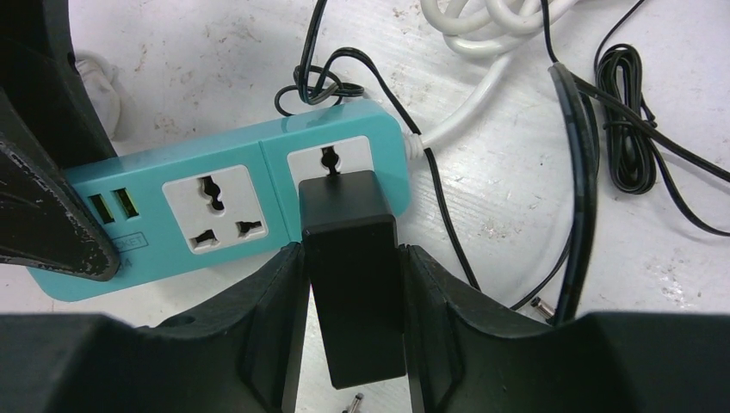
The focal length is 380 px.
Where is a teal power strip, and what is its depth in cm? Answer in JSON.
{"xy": [130, 187], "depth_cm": 14.0}
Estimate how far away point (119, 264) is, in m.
0.149
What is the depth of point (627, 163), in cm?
16.1
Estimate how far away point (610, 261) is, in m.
0.168
